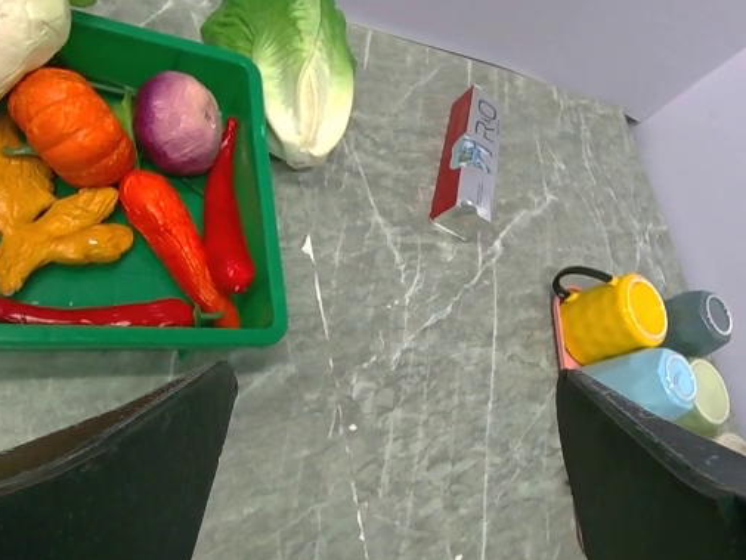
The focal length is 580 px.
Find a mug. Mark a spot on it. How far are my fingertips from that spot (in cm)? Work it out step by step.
Where the fingertips would meet: pixel (391, 378), depth ~ 14.9 cm
Mug: pixel (612, 319), depth ~ 59.4 cm
Forward = object depth - fingertip depth = 59.4 - 14.9 = 44.5 cm
Right of the fingertips ~ 20.9 cm
Down from the fingertips ~ -0.7 cm
Straight-line distance = sqrt(forward**2 + right**2 + down**2) = sqrt(44.5**2 + 20.9**2 + (-0.7)**2) = 49.2 cm
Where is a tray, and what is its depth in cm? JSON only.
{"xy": [123, 53], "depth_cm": 42.4}
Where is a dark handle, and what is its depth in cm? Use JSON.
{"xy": [599, 275], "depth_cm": 64.6}
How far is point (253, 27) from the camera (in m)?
0.488
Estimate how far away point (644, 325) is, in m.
0.591
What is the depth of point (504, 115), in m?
0.750
